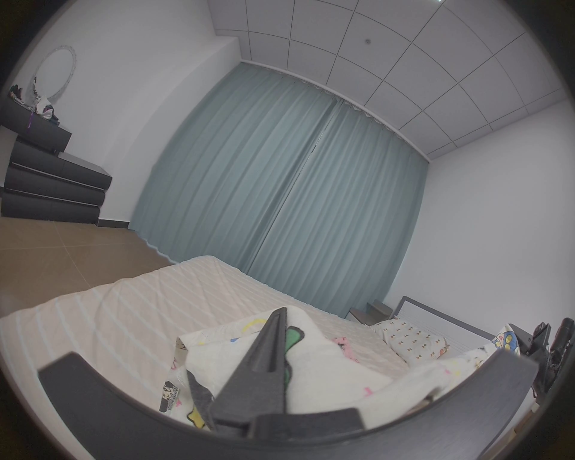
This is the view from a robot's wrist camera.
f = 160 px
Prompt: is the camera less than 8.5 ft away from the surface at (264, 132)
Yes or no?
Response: Yes

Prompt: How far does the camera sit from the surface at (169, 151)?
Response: 4.9 ft

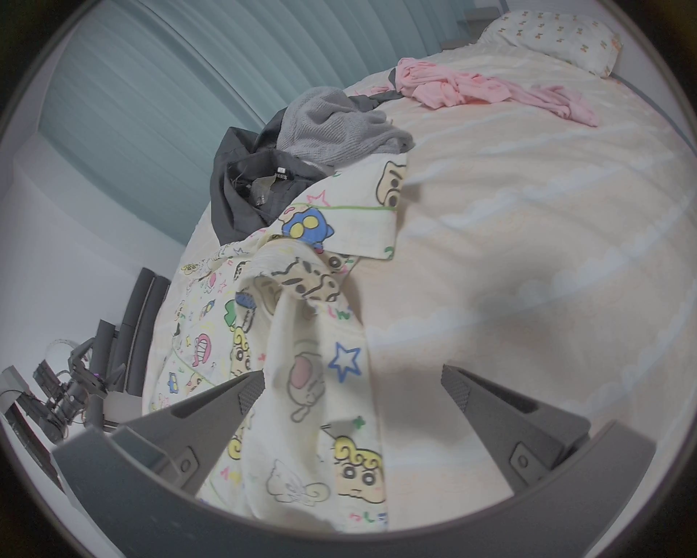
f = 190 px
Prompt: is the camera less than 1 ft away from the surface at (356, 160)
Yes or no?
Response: Yes

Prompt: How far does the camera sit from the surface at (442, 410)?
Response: 0.3 ft

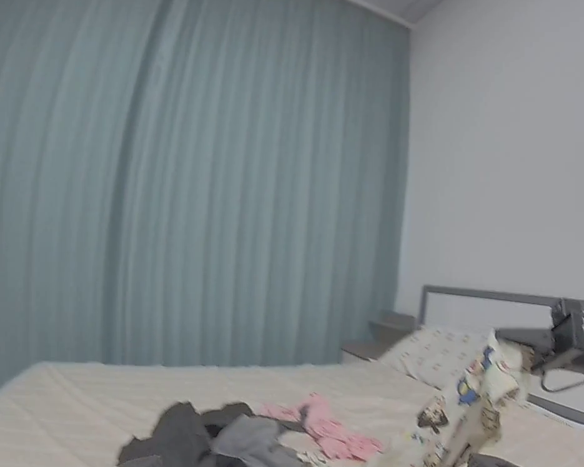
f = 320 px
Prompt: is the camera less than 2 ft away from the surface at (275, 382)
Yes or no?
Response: No

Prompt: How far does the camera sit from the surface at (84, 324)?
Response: 4.7 ft

